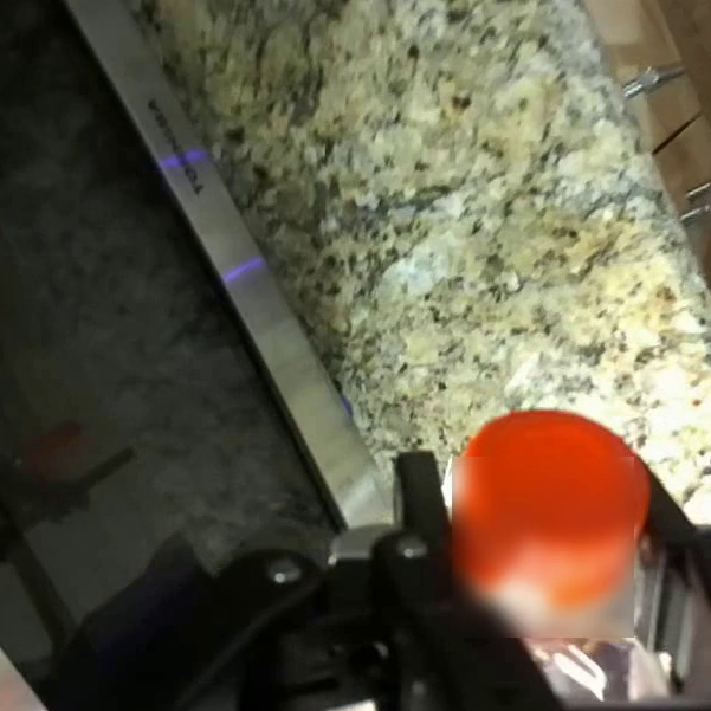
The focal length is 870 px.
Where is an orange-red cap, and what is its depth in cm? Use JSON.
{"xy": [549, 477], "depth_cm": 14.7}
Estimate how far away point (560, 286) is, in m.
0.418
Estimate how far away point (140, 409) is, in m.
0.440
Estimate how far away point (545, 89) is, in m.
0.388
